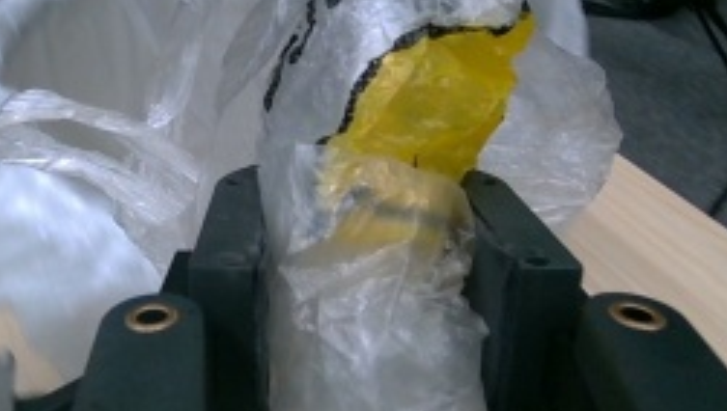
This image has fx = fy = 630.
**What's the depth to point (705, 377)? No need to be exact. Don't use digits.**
Seven centimetres

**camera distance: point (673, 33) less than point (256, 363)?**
No

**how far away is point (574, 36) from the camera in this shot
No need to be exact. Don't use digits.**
Twenty-three centimetres

